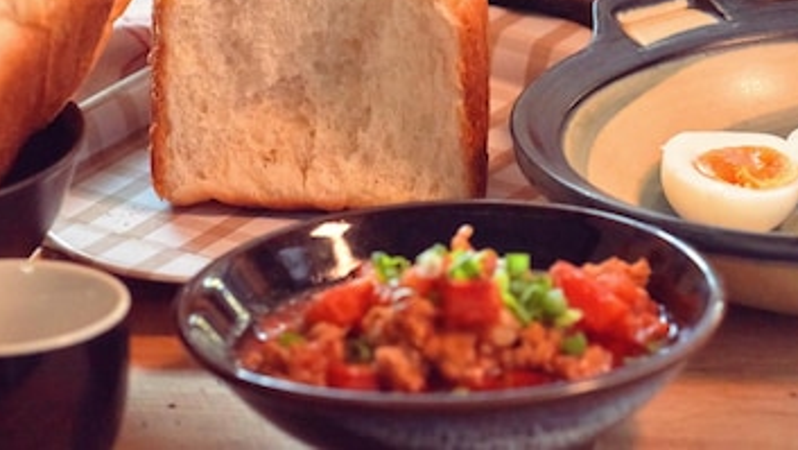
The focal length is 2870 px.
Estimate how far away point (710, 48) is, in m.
0.910
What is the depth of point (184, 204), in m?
0.895
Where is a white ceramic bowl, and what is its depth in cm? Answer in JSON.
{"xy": [796, 87], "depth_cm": 91.3}
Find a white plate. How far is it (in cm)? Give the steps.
Position in the image: (215, 229)
Edge pixels: (48, 234), (586, 39)
Apparent span = √((586 - 48)² + (234 - 39)²) = 572 px
Real span ≈ 17.8 cm
Depth = focal length · real span / apparent span = 2870 · 17.8 / 572 = 89.3 cm
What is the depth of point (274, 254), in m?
0.783
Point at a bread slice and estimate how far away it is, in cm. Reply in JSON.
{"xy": [319, 7], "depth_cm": 88.2}
